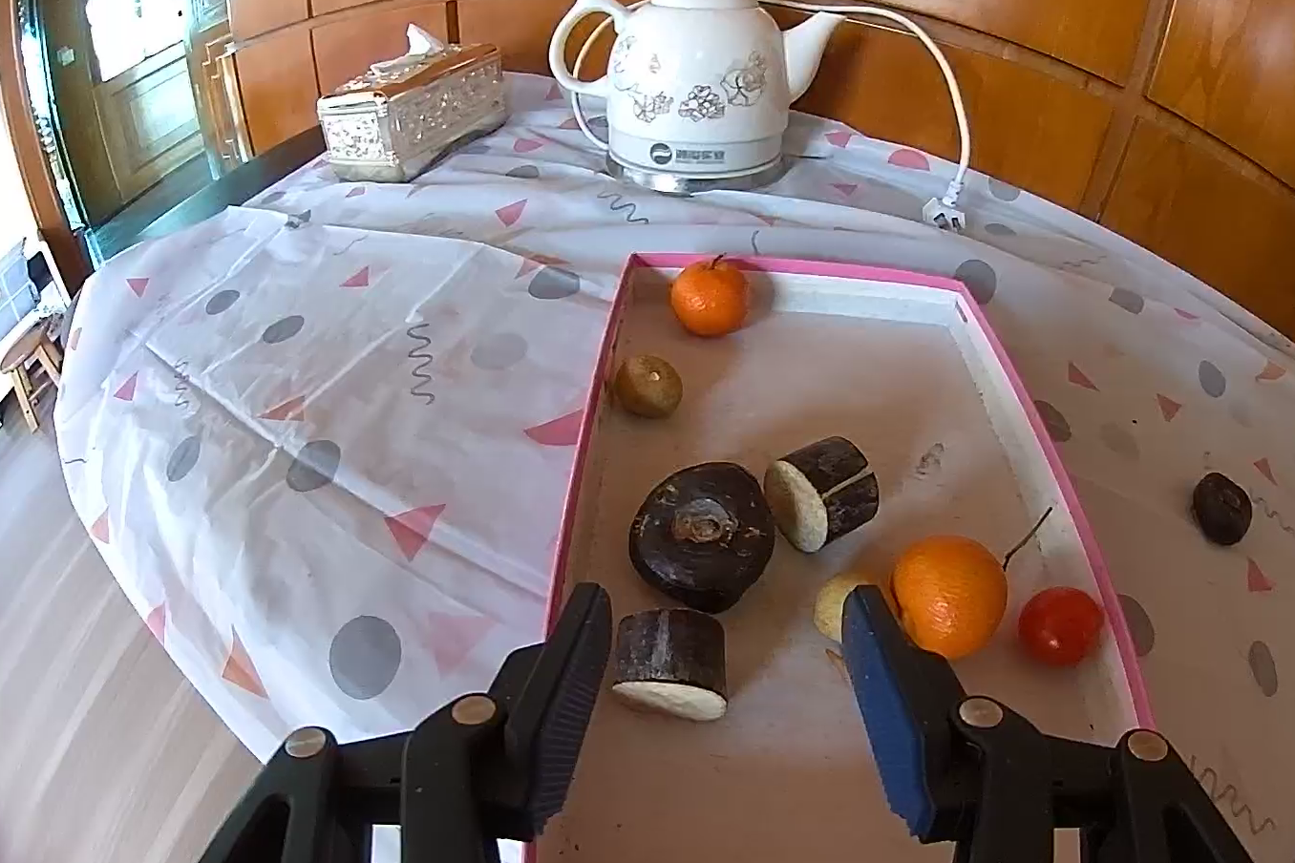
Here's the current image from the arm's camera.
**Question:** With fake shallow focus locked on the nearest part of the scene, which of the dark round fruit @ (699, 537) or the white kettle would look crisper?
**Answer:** The dark round fruit

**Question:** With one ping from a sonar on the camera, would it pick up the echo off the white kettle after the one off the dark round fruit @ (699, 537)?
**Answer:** Yes

